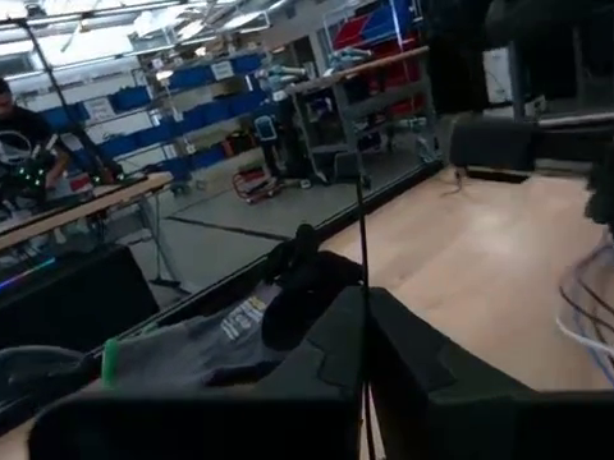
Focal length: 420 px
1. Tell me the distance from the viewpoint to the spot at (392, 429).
approx. 7.8cm
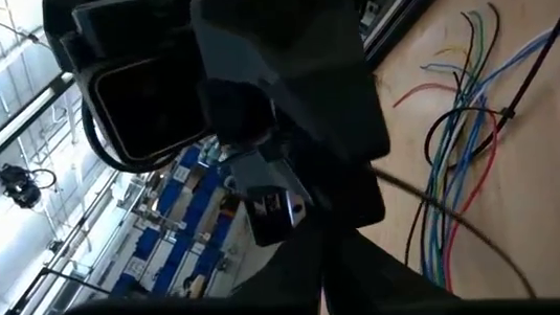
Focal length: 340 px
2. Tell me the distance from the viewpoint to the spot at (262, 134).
approx. 14.7cm
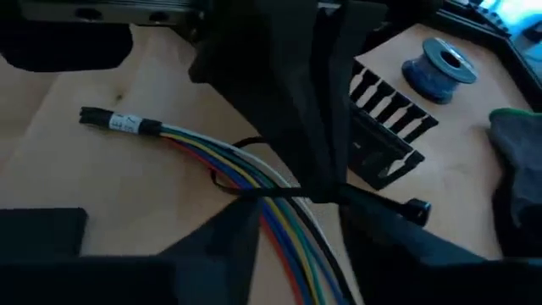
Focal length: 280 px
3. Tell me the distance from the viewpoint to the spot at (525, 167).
approx. 27.1cm
